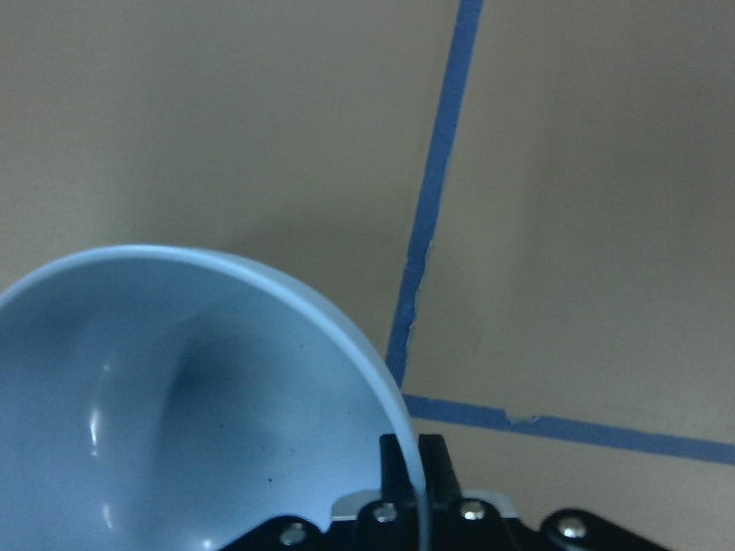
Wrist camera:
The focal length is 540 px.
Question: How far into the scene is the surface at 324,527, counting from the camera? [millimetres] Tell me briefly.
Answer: I'd say 200 millimetres.

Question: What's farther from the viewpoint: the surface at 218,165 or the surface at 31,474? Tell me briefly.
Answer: Farther: the surface at 218,165

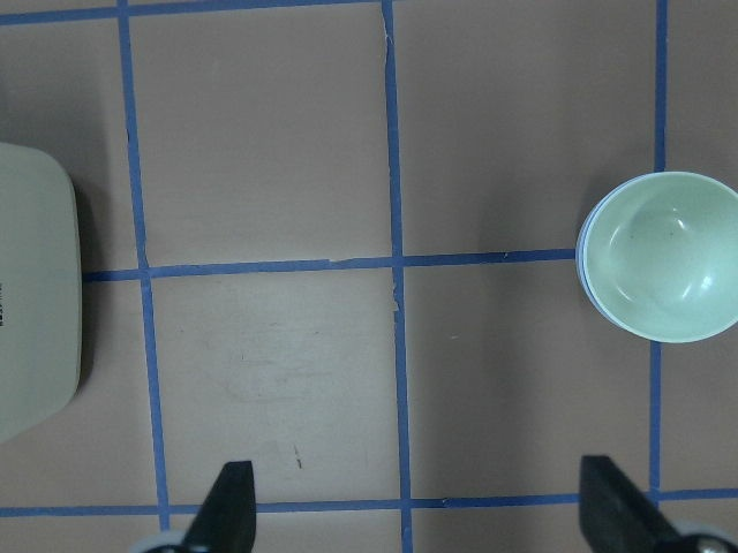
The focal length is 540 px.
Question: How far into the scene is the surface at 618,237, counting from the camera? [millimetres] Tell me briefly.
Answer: I'd say 494 millimetres.

